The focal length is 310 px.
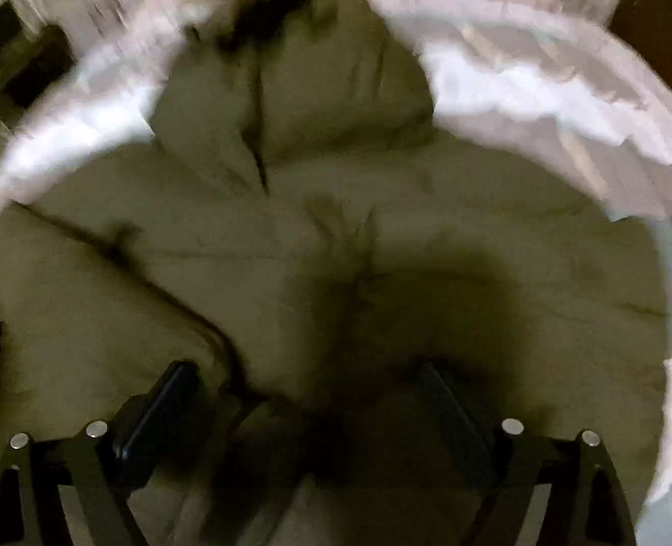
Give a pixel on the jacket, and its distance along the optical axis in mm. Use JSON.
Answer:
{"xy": [310, 232], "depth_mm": 202}

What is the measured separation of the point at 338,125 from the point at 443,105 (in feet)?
0.513

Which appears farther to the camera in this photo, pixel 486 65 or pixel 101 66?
pixel 101 66

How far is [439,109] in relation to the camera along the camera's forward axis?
0.920 feet

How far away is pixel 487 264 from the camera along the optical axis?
0.187 meters

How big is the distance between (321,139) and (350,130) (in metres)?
0.022

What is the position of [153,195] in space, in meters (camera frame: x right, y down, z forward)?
(-0.143, -0.063, 0.213)

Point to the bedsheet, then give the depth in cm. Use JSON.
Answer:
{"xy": [538, 89], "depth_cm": 31.4}

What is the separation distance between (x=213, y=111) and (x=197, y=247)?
10.7 centimetres

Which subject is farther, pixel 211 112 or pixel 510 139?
pixel 510 139

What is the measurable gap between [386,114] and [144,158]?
0.692ft

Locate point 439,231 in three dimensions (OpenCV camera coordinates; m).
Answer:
(0.069, -0.028, 0.198)

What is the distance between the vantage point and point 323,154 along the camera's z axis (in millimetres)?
213

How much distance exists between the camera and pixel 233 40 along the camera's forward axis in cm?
22.4

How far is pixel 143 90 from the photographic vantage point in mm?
336

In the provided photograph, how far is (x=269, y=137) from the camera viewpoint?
0.200 meters

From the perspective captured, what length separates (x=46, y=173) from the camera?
28.5 cm

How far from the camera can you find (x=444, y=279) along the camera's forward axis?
18.5cm

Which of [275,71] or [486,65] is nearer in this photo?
[275,71]
